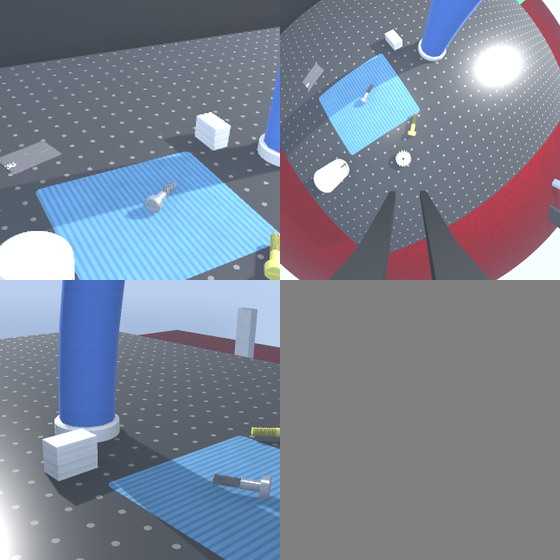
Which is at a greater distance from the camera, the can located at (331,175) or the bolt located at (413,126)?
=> bolt
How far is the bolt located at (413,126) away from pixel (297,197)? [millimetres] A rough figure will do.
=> 1780
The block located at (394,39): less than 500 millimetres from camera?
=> Yes
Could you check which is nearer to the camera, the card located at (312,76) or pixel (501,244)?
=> card located at (312,76)
